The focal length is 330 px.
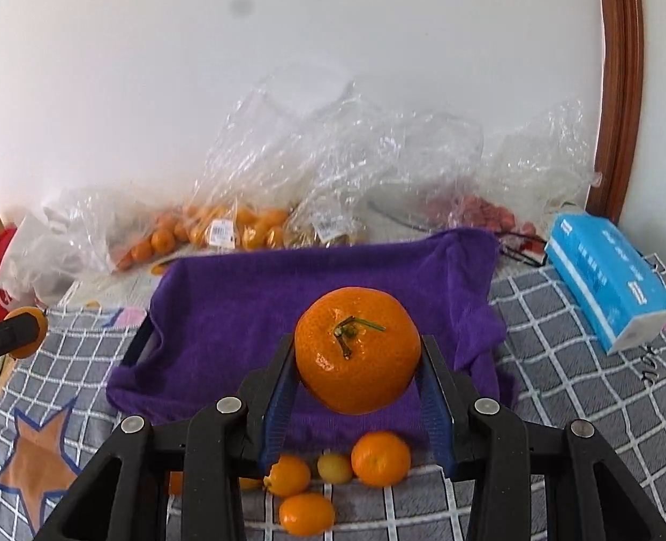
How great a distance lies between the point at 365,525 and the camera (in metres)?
0.170

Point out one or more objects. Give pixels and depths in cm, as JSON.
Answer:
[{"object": "white wall", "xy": [352, 29], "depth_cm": 36.1}, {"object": "blue tissue pack", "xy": [608, 281], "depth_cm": 22.0}, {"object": "green stem", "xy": [346, 347], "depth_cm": 9.5}]

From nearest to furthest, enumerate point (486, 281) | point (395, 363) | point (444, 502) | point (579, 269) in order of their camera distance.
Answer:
point (395, 363) → point (444, 502) → point (579, 269) → point (486, 281)

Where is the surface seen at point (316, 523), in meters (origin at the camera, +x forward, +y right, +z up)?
(0.162, -0.014, -0.158)

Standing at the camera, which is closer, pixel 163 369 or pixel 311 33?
pixel 163 369

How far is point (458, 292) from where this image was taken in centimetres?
28.3

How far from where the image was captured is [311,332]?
0.330 ft

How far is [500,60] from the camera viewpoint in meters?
0.362

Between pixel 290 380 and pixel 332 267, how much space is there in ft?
0.893

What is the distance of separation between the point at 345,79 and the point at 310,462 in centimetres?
45.1

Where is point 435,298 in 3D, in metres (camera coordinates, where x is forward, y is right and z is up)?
(0.316, 0.101, -0.029)

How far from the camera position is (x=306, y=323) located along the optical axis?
0.341ft

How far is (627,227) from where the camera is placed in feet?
1.325

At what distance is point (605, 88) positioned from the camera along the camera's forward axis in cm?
34.0

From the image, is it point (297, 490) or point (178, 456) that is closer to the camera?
point (178, 456)

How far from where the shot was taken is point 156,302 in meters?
0.328

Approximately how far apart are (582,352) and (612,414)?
6.7cm

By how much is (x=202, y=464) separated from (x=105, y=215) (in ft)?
1.349
